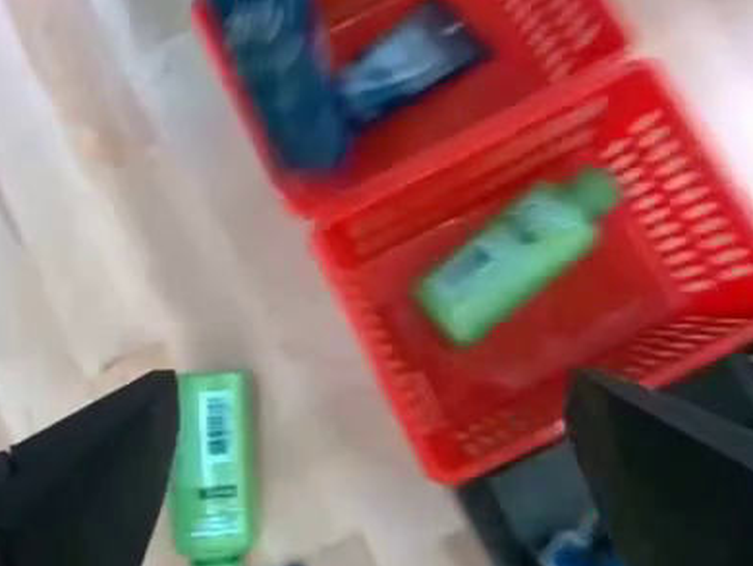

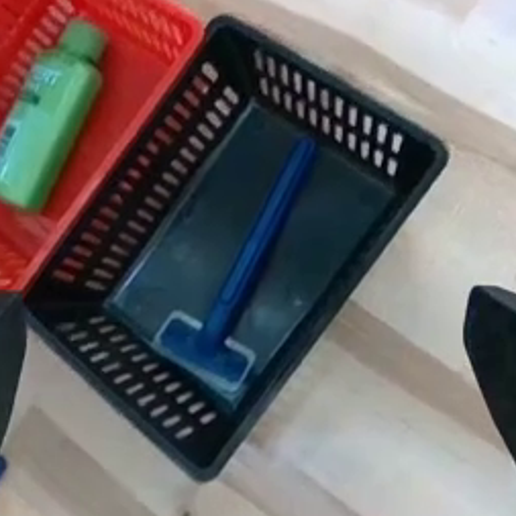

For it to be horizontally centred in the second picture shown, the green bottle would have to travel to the right.
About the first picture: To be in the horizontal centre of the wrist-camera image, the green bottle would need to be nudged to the left.
